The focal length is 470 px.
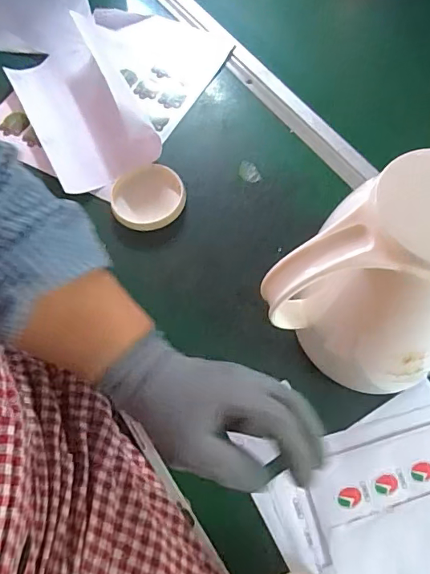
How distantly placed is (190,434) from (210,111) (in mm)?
392

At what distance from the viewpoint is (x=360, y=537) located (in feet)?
1.302

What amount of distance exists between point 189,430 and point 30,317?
0.130 meters

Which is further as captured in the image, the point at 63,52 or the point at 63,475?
the point at 63,52

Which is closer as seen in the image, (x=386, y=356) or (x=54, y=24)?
(x=386, y=356)

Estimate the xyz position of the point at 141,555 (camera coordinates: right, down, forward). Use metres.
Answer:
(-0.049, 0.183, 0.362)

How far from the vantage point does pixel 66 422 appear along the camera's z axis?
0.401 m

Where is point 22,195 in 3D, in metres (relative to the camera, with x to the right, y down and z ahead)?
(-0.135, -0.066, 0.337)

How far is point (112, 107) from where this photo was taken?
51.9 cm

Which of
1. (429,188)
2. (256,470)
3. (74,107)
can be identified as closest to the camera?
(429,188)

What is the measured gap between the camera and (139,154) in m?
0.517

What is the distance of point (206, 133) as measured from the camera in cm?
55.1

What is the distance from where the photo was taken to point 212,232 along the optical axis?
0.511 metres

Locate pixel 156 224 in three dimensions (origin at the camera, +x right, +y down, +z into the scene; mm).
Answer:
(-62, -69, 510)

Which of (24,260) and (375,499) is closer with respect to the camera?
(24,260)

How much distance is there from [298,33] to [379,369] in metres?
0.617

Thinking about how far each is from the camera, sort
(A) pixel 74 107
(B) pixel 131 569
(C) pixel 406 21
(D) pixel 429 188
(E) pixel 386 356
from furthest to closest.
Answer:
(C) pixel 406 21 > (A) pixel 74 107 > (E) pixel 386 356 > (B) pixel 131 569 > (D) pixel 429 188

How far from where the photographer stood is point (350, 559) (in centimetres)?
39.4

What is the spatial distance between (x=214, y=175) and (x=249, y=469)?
0.322 metres

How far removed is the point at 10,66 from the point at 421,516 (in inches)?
26.02

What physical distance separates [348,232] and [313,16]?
24.05 inches

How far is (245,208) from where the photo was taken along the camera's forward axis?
20.35 inches

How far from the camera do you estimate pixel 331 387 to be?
440 mm
